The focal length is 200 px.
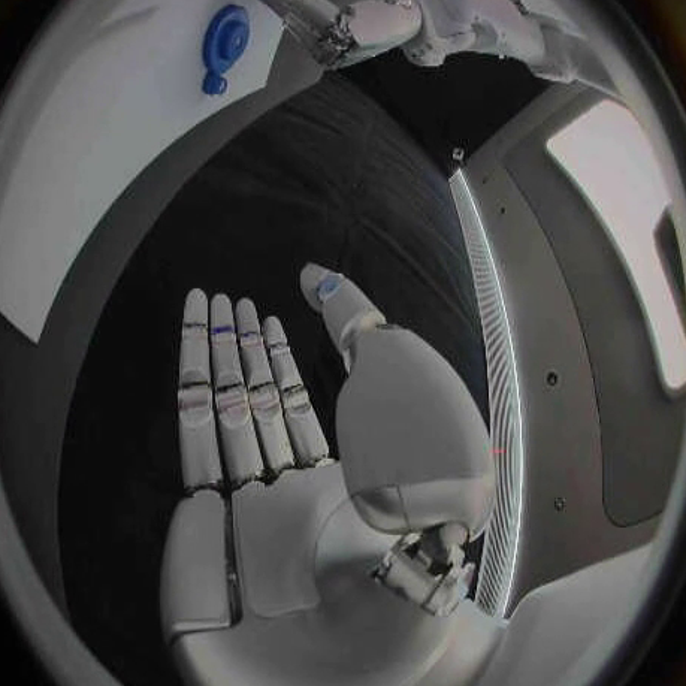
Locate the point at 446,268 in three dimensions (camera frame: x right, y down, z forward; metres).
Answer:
(0.838, -0.485, 1.481)

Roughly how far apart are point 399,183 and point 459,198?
1.522 m

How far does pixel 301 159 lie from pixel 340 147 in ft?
1.368

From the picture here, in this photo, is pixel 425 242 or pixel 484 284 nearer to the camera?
pixel 425 242

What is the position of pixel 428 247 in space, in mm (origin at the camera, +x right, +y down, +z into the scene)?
(649, -580, 1398)

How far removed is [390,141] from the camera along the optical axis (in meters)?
1.720

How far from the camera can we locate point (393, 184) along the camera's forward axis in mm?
1398

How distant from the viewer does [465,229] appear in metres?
2.101

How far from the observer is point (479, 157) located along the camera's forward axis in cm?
200.9

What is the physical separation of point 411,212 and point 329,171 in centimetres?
72.6

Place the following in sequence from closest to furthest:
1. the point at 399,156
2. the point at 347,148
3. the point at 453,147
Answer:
the point at 347,148 → the point at 399,156 → the point at 453,147

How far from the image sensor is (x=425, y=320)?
111.3cm

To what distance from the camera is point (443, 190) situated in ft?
7.090

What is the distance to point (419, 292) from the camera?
115.4 centimetres

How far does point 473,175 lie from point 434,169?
0.553 m

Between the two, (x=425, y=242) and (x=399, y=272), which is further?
(x=425, y=242)

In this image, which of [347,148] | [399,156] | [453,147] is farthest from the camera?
[453,147]

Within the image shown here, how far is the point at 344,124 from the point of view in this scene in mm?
1310

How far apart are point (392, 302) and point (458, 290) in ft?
2.919

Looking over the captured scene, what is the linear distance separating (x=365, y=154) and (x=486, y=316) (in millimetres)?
1528

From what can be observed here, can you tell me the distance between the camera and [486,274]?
169.9 cm

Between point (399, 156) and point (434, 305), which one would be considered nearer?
point (434, 305)

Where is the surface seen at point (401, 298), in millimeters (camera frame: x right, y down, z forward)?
(310, -191, 1040)
